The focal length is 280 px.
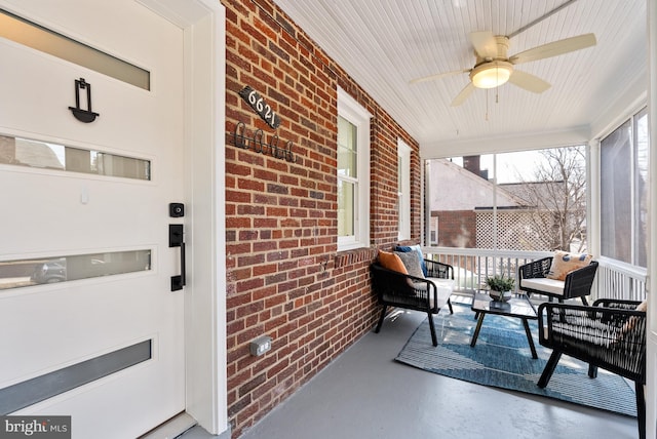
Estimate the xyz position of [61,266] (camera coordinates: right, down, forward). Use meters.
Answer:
(-1.03, 0.18, 1.09)

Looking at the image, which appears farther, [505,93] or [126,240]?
[505,93]

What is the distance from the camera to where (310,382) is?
7.06 ft

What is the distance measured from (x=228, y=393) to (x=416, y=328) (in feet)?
7.47

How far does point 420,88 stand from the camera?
9.93 ft

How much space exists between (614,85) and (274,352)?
4.04 metres

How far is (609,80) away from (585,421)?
3029mm

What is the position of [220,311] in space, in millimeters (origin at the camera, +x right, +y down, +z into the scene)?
(-542, 460, 1425)

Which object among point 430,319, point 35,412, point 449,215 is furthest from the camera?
point 449,215

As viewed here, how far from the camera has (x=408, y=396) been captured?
200 cm

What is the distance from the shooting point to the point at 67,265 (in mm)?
1109

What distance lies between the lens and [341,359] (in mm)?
2502

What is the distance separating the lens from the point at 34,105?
103cm

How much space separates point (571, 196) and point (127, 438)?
564cm

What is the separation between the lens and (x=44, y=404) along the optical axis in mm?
1051

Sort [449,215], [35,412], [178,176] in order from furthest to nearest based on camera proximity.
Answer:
1. [449,215]
2. [178,176]
3. [35,412]

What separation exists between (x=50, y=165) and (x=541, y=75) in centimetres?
373

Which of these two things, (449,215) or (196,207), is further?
(449,215)

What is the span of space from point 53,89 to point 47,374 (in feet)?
3.50

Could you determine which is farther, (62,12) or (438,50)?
(438,50)

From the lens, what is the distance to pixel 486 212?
484 centimetres

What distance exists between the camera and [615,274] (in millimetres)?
3320

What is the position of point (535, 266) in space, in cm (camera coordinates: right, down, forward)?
(288, 65, 397)
